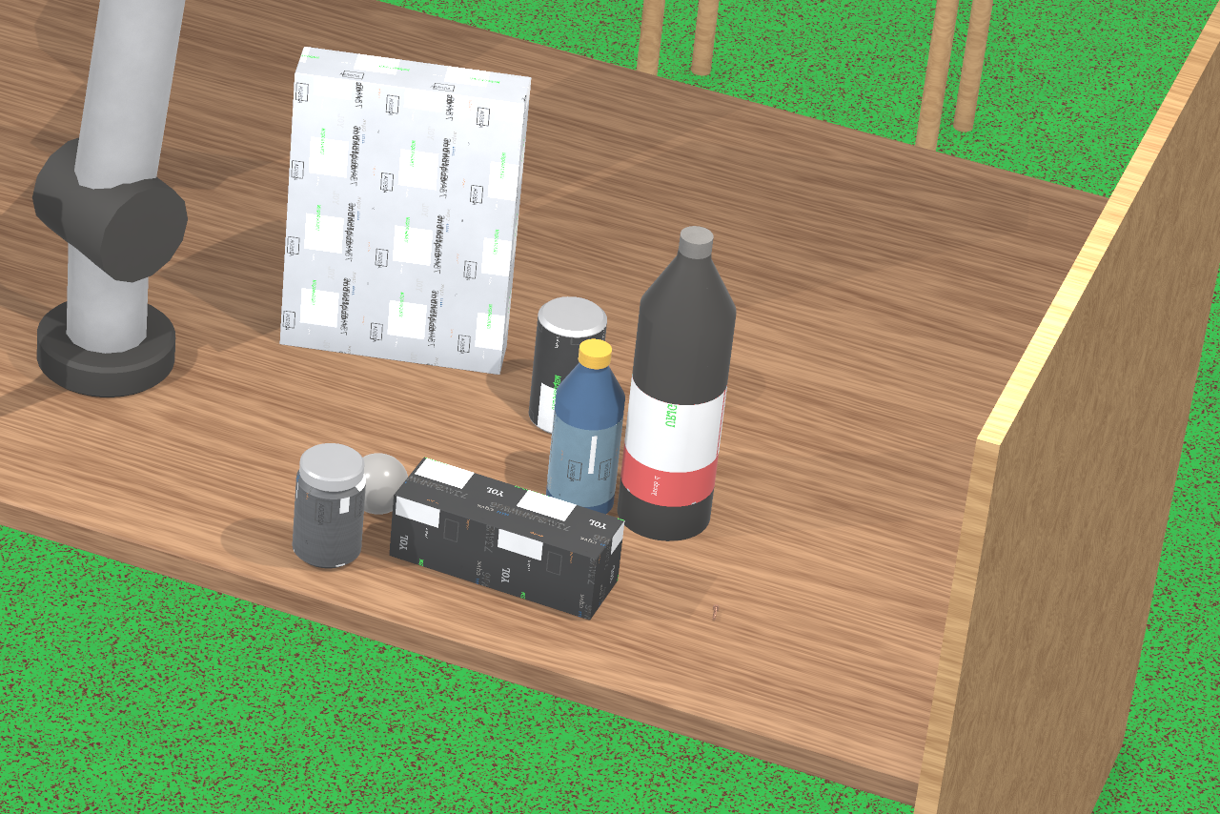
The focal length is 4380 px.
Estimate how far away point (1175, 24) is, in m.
6.42
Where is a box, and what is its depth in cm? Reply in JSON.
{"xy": [402, 209], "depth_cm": 417.2}
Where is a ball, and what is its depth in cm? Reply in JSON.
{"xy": [382, 481], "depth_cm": 402.8}
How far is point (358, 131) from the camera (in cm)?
412.8
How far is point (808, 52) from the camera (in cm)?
625.3
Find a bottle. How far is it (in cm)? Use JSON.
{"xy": [587, 432], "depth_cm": 402.8}
